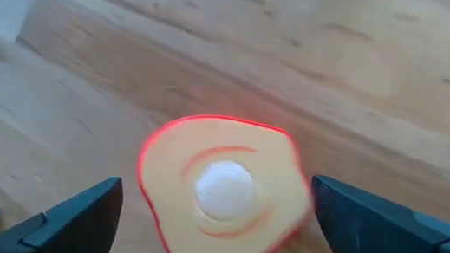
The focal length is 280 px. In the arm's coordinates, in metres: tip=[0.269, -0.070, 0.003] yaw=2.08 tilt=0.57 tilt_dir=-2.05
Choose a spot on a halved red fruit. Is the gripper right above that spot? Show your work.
Halved red fruit: pixel (223, 184)
Going straight down, the gripper lands at: (222, 185)
Gap right in the picture ≈ 0.002 m
Gap up in the picture ≈ 0.000 m
Picture right, in the arm's axes = (cos(yaw), sin(yaw)) = (cos(2.08), sin(2.08)) = (-0.487, 0.873)
Picture up, in the arm's axes = (-sin(yaw), cos(yaw)) = (-0.873, -0.487)
Move = gap right * picture right + gap up * picture up = 0.002 * (-0.487, 0.873) + 0.000 * (-0.873, -0.487) = (-0.001, 0.002) m
Goal = tip + move = (0.269, -0.070) + (-0.001, 0.002) = (0.268, -0.068) m
Length of the move = sqrt((-0.001)^2 + 0.002^2) = 0.002 m
Lined up (within 0.02 m)? 0.002 < 0.02, so yes
